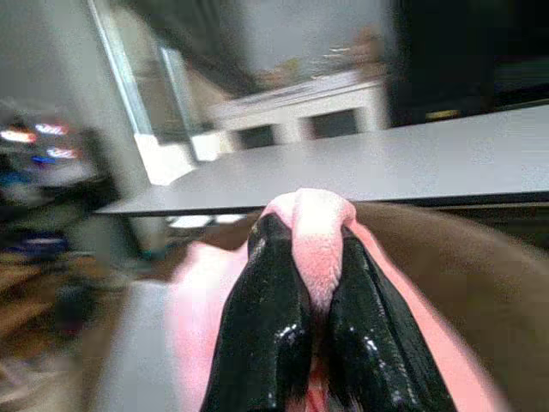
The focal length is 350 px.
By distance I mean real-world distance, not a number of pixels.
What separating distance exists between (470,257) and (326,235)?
50.7 centimetres

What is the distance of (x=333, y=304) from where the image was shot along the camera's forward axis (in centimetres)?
6.5

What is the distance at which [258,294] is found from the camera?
0.06 meters

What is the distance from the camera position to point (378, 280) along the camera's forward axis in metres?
0.07

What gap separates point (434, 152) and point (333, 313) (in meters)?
0.91

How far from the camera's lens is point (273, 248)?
0.230 feet

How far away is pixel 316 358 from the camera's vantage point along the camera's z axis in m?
0.07

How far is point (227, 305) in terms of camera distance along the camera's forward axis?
0.212 feet

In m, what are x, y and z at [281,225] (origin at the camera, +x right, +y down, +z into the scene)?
(0.001, 0.005, 0.079)

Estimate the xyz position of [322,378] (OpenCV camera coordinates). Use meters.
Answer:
(0.009, 0.035, 0.069)

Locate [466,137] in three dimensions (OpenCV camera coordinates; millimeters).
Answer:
(502, -174, 912)

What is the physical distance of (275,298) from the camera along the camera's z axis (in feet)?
0.20

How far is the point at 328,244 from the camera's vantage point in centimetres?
7.0

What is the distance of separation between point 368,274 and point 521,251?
1.731ft

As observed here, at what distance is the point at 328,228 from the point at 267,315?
0.076ft

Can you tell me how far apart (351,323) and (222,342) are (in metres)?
0.02

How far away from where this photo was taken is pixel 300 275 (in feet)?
0.22

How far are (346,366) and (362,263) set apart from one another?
0.02 m
